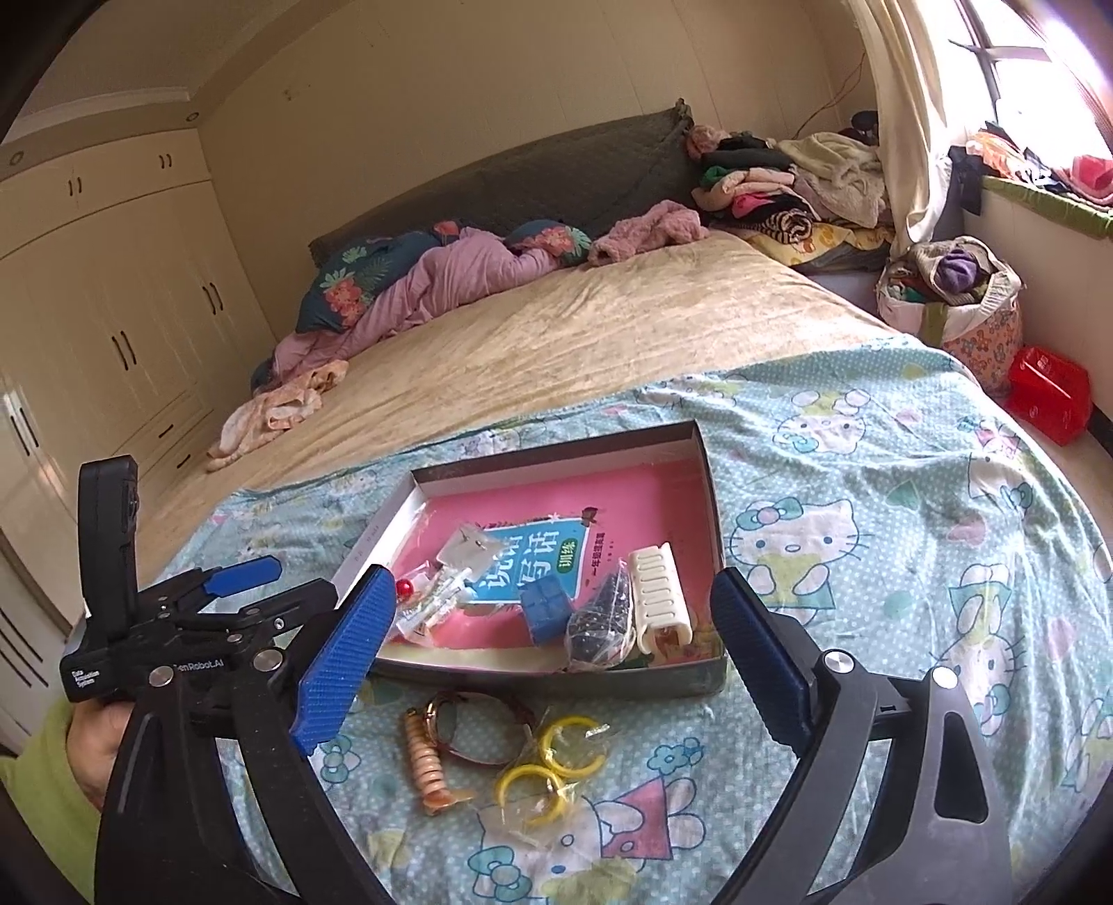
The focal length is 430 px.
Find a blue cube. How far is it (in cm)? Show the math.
Location: (547, 608)
Endpoints: (523, 616), (570, 601)
Size in pixels = √((570 - 523)² + (616 - 601)²) = 49 px
Physical size ≈ 3.0 cm
Distance = focal length · physical size / size in pixels = 430 · 3.0 / 49 = 26.3 cm
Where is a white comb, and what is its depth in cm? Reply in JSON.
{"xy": [659, 598], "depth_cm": 21.7}
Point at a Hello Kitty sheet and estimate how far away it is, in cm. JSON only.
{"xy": [890, 510], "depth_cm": 24.0}
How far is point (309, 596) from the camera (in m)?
0.171
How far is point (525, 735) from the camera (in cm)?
21.0
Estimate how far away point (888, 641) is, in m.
0.169
